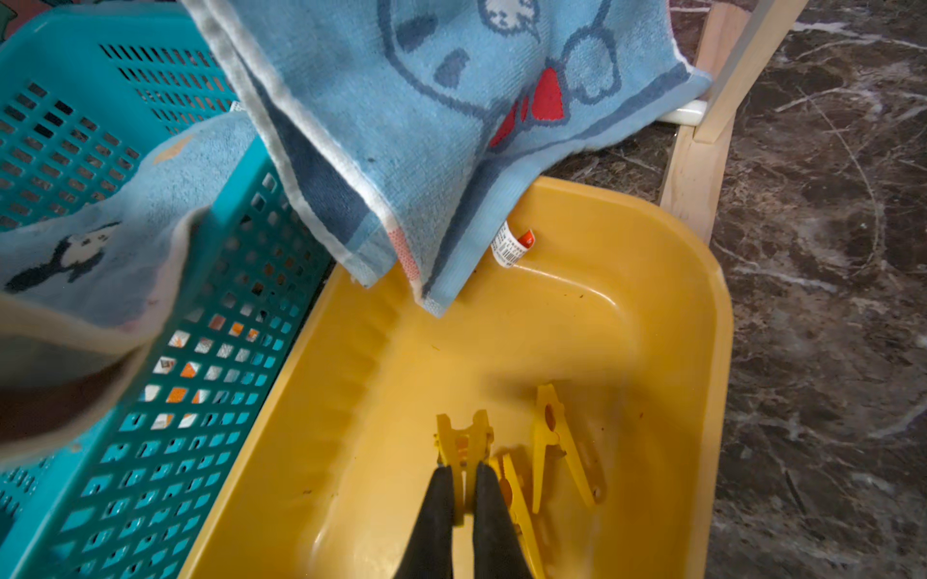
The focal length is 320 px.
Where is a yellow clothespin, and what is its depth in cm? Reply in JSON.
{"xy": [552, 431], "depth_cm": 16.0}
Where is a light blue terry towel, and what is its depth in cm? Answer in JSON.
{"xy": [413, 107], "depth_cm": 12.2}
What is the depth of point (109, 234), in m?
0.18
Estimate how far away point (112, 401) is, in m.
0.10
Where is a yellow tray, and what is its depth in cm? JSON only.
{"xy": [606, 316], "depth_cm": 18.2}
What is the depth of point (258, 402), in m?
0.19
